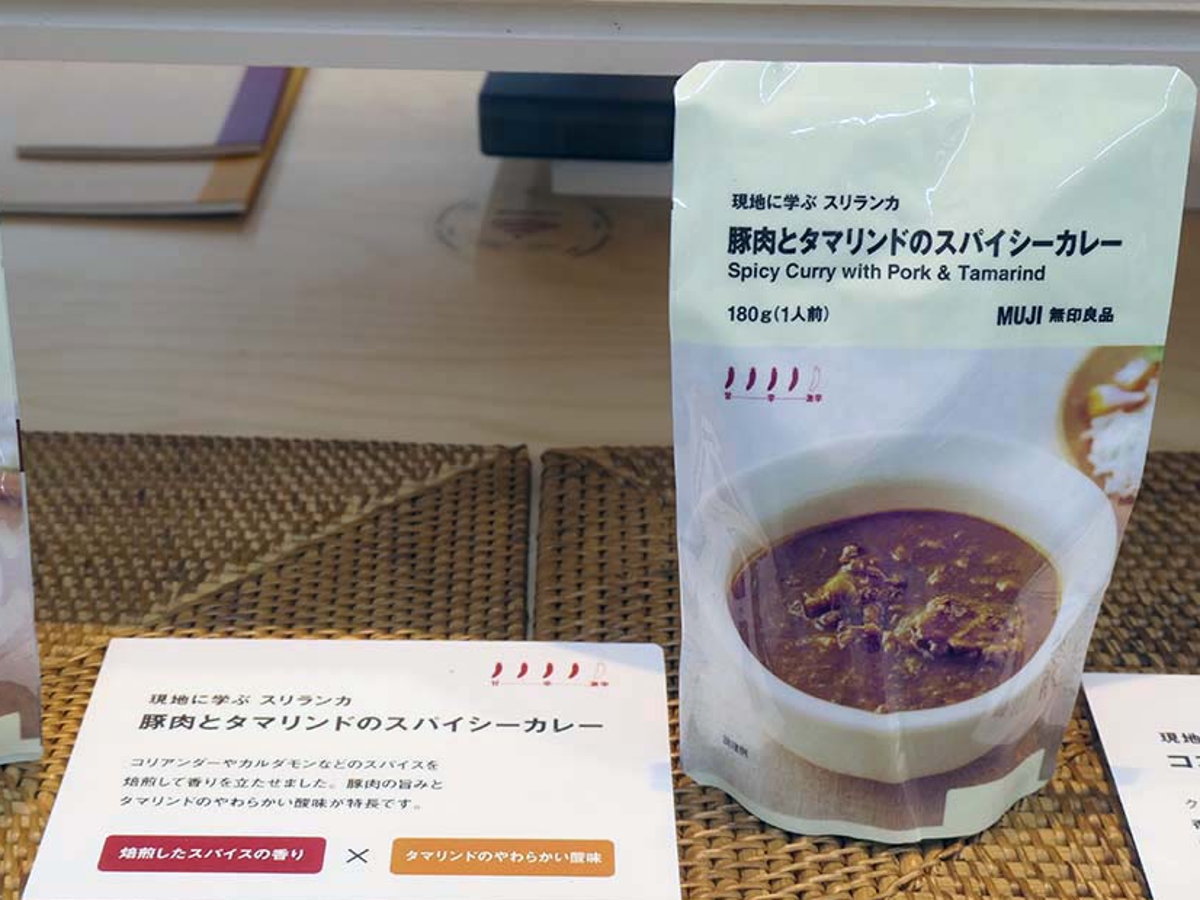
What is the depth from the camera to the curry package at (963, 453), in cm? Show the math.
Edges: (934, 63), (915, 843)
Actual size parallel to the image plane ≈ 18.1 cm
Apparent size = √((934 - 915)² + (843 - 63)²) = 780 px
Focal length ≈ 1890 px
Depth = focal length × actual size / apparent size = 1890 × 18.1 / 780 = 43.9 cm
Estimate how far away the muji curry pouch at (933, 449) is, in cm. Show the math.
Edges: (933, 66), (933, 841)
Actual size parallel to the image plane ≈ 17.9 cm
Apparent size = 841 - 66 = 775 px
Depth = focal length × actual size / apparent size = 1890 × 17.9 / 775 = 43.7 cm
